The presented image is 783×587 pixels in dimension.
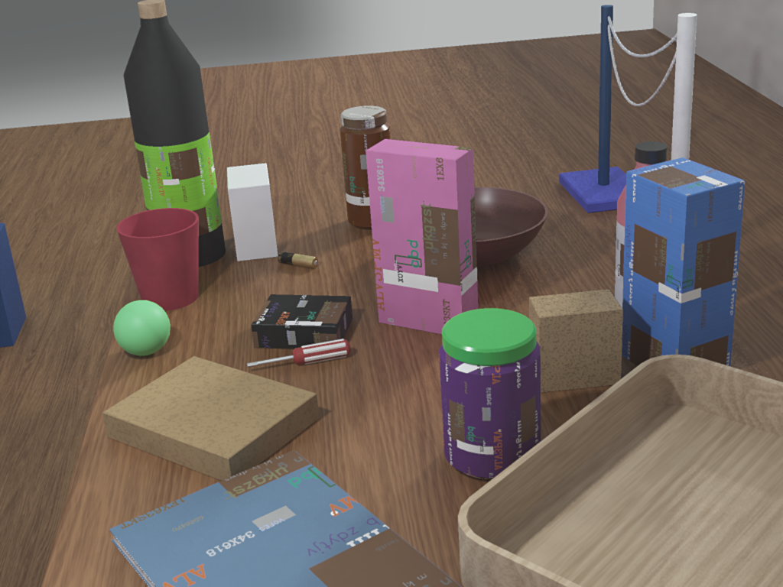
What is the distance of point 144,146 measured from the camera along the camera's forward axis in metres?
1.261

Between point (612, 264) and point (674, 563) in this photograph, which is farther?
point (612, 264)

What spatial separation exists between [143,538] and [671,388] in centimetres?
46.6

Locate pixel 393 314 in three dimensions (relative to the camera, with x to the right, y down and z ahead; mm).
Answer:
(2, 22, 1140)

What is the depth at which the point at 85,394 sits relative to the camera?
292.3 cm

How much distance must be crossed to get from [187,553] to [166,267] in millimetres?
450

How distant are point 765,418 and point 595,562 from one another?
0.757ft

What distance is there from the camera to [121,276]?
362.9 cm

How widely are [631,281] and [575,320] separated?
7.7 centimetres

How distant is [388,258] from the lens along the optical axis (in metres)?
1.113

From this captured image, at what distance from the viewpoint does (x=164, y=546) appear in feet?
2.675

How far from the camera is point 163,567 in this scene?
0.793 meters

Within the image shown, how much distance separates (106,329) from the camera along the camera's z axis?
326.9 centimetres

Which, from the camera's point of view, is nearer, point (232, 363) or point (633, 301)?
point (633, 301)

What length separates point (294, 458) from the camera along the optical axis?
0.910m

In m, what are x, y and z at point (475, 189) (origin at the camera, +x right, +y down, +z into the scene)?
(0.105, -0.129, 1.359)

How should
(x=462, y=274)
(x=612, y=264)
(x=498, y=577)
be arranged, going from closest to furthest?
(x=498, y=577) → (x=462, y=274) → (x=612, y=264)
